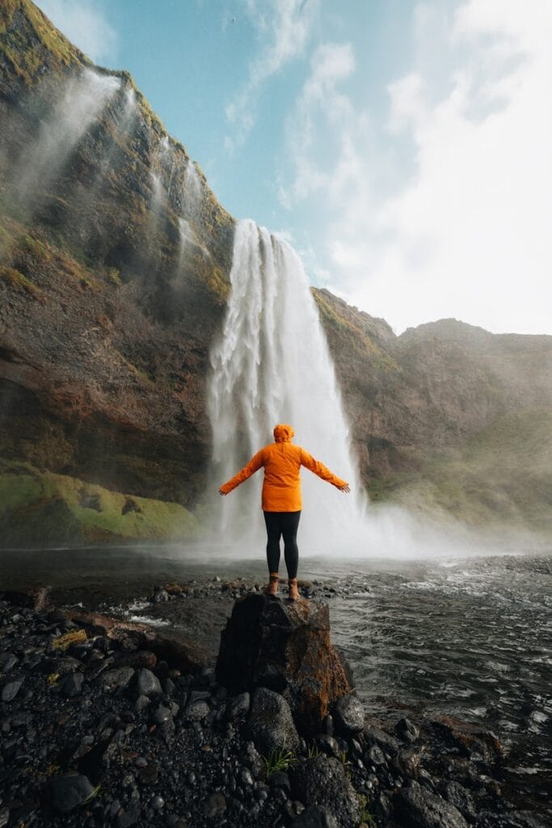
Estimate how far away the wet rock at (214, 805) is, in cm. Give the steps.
Edge pixels: (215, 792), (215, 818)
Real size ≈ 22.4 cm
Size in pixels = 818 - 792 = 26 px
Focal length ≈ 370 px
Depth = focal length · real size / size in pixels = 370 · 22.4 / 26 = 318.8 cm
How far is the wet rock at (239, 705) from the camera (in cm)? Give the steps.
Edge pixels: (248, 693), (229, 720)
Real size ≈ 40.2 cm
Size in pixels = √((248 - 229)² + (720 - 693)²) = 33 px
Depth = focal length · real size / size in pixels = 370 · 40.2 / 33 = 450.7 cm
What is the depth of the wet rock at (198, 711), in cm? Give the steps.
Edge pixels: (184, 711), (210, 711)
Real size ≈ 30.1 cm
Size in pixels = 210 - 184 = 26 px
Depth = focal length · real size / size in pixels = 370 · 30.1 / 26 = 428.3 cm
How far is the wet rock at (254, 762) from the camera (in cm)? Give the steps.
Edge pixels: (245, 743), (263, 778)
Real size ≈ 38.8 cm
Size in pixels = √((263 - 245)² + (778 - 743)²) = 39 px
Depth = focal length · real size / size in pixels = 370 · 38.8 / 39 = 368.1 cm
